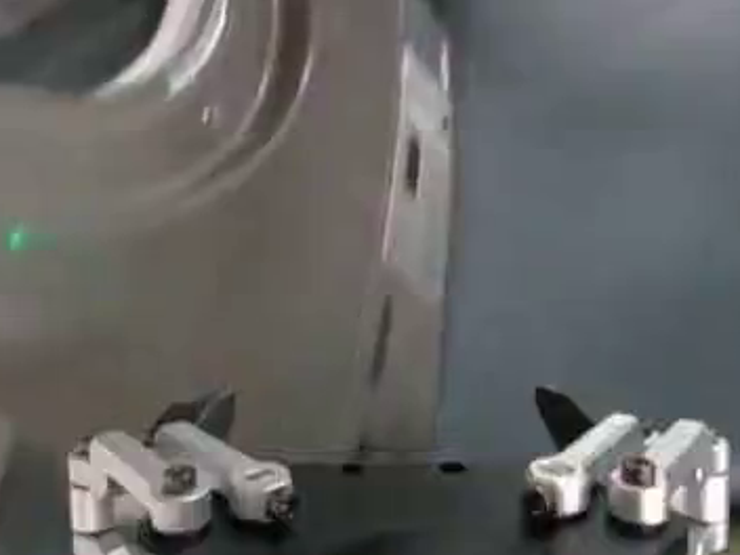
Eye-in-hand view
(1) Is the surface at (503, 434) nearer the camera than the surface at (635, 53), or is it the reverse?
Solution: The surface at (503, 434).
(2) Camera distance of the surface at (335, 230)? [centimetres]
Solution: 56.0 cm.
(3) Estimate the true distance between the surface at (389, 413) and the surface at (635, 53). [centimetres]
Solution: 44.5 cm.
(4) What distance separates the surface at (28, 379) from the camera? [centimetres]
Solution: 37.3 cm.
(5) Can you tell how far the surface at (139, 200) is from the camera? [centimetres]
Solution: 41.8 cm.
